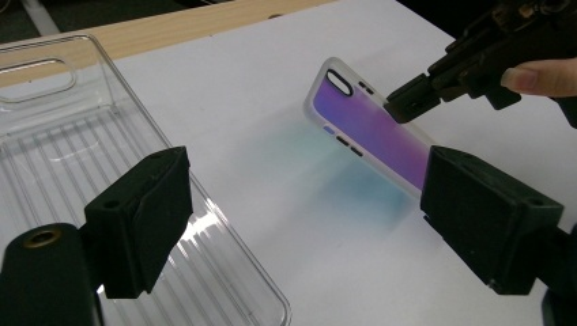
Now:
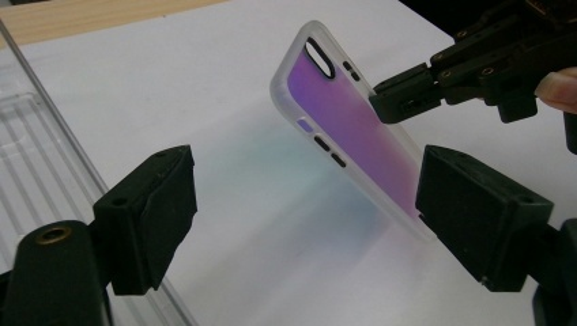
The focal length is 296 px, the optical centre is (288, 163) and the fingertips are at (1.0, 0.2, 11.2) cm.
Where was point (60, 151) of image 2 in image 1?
[122, 154]
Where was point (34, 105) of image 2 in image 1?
[112, 114]
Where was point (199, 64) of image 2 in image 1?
[242, 77]
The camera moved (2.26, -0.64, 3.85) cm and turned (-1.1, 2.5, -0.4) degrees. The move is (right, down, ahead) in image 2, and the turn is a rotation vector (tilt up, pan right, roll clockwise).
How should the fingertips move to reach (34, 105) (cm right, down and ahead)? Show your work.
Same point in image 1: (112, 114)
Lens distortion: small
Corrected for the turn = (112, 114) rotated by (1.1, -2.5, 0.4) degrees = (94, 105)
Disparity in x = 94 − 34 = 60 px
Pixels from centre = 94 − 288 = -194 px
Depth = (focal length × move right − pixels from centre × move ahead) / disparity = (296 × 2.26 − (-194) × 3.85) / 60 = (668.96 − (-746.9)) / 60 = 1415.86 / 60 = 23.6 cm
Right of the camera ≈ -20.4 cm
Down from the camera ≈ -4.7 cm
Offset = (right, down, depth) − fingertips = (-20.4, -4.7, 23.6) − (1.0, 0.2, 11.2) = (-21.4, -4.9, 12.4) cm
If I closed now, would that point be between the fingertips? no
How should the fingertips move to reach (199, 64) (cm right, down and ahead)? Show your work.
Same point in image 1: (242, 77)
Lens distortion: small
Corrected for the turn = (242, 77) rotated by (1.1, -2.5, 0.4) degrees = (229, 70)
Disparity in x = 229 − 199 = 30 px
Pixels from centre = 229 − 288 = -59 px
Depth = (focal length × move right − pixels from centre × move ahead) / disparity = (296 × 2.26 − (-59) × 3.85) / 30 = (668.96 − (-227.15)) / 30 = 896.11 / 30 = 29.9 cm
Right of the camera = (x − centre x) × depth / focal length = (199 − 288) × 29.9 / 296 = -9.0 cm
Down from the camera = (y − centre y) × depth / focal length = (64 − 163) × 29.9 / 296 = -10.0 cm
Offset = (right, down, depth) − fingertips = (-9.0, -10.0, 29.9) − (1.0, 0.2, 11.2) = (-10.0, -10.2, 18.7) cm
If I closed now, would that point be between the fingertips? no
